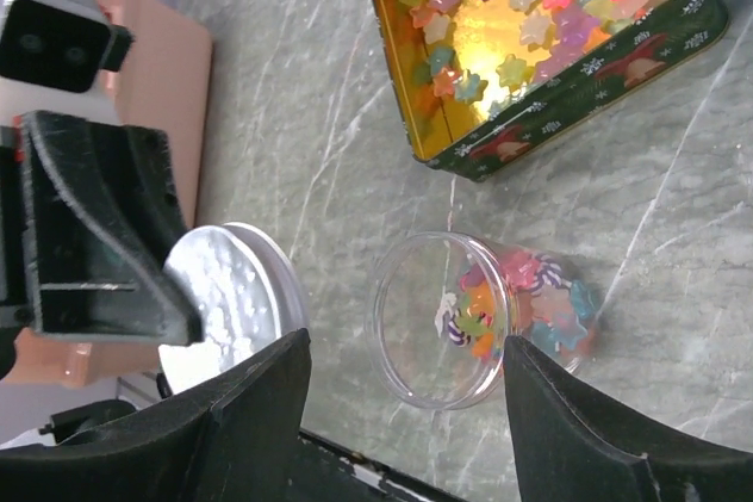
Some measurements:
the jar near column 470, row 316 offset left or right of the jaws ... 3.3 centimetres to the right
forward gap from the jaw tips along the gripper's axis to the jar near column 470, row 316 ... 10.0 centimetres
